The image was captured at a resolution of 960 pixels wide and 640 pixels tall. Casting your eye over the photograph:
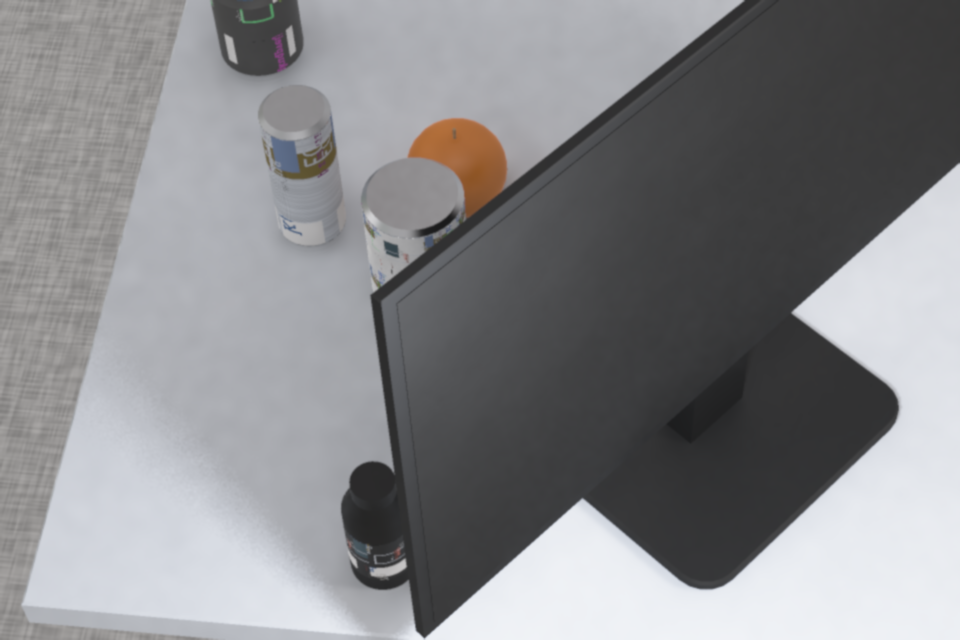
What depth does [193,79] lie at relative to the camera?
1.65m

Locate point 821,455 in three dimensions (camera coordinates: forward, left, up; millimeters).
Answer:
(1405, -241, -96)

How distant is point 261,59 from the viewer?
63.81 inches

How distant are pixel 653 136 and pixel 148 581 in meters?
0.53

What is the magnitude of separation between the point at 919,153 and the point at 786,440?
221mm

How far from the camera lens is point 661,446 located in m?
1.41

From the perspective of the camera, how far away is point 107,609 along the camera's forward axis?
4.483 feet

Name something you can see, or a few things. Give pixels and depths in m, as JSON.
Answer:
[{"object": "can", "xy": [303, 164], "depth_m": 1.456}, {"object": "bottle", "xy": [374, 527], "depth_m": 1.303}]

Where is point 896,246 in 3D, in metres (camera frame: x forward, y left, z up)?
(1.521, -0.318, 0.056)

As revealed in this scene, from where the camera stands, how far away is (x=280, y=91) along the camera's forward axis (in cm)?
145.5

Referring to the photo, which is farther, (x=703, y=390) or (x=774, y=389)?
(x=774, y=389)

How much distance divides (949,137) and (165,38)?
169.5cm

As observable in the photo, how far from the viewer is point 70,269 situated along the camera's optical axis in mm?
2638

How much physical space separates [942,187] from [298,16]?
0.53 metres

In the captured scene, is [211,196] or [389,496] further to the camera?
[211,196]

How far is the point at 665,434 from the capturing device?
1420mm

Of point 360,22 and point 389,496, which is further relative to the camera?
point 360,22

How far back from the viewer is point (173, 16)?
2.90 m
